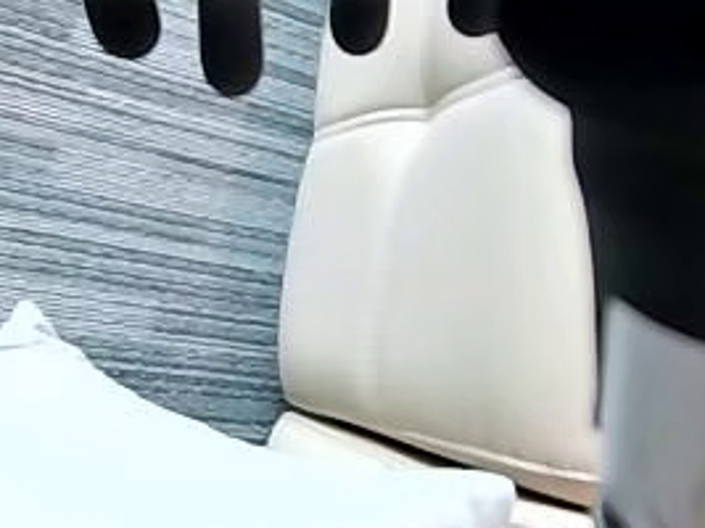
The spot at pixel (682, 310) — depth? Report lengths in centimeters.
7.0 cm.
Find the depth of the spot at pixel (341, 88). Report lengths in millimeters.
579 mm.
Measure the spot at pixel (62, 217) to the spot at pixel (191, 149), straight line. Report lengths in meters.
0.116 m.
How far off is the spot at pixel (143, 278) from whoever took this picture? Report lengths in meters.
0.614 m.
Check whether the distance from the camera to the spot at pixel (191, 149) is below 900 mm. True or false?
True.
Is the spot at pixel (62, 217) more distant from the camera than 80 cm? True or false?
False.
